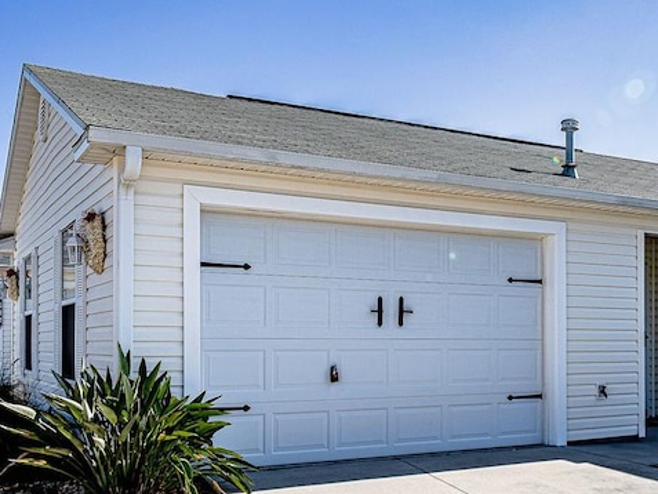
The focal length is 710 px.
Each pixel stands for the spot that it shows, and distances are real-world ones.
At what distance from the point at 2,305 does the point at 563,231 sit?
11143 millimetres

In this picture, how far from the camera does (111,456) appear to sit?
4885 millimetres

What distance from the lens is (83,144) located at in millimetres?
6354

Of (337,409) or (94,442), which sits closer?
(94,442)

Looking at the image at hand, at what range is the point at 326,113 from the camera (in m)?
10.7

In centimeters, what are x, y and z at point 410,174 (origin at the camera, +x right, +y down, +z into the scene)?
(85, -70, 730)

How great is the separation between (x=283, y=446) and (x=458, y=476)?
1.77m

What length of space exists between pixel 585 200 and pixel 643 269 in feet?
5.51

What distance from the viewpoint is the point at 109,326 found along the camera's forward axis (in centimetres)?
672

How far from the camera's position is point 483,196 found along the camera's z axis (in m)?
7.97

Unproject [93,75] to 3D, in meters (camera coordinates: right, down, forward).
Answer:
(-2.94, -2.11, 9.71)

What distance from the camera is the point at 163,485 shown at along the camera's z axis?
522 centimetres

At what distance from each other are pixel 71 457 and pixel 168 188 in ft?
8.77

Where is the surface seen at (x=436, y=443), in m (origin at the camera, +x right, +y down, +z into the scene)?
(1.21, 2.19, 7.63)

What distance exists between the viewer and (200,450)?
5.19m

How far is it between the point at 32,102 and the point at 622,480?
8424 mm

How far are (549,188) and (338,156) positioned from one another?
2.47 meters

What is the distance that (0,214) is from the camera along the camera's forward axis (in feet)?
41.8

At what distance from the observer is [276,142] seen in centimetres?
745
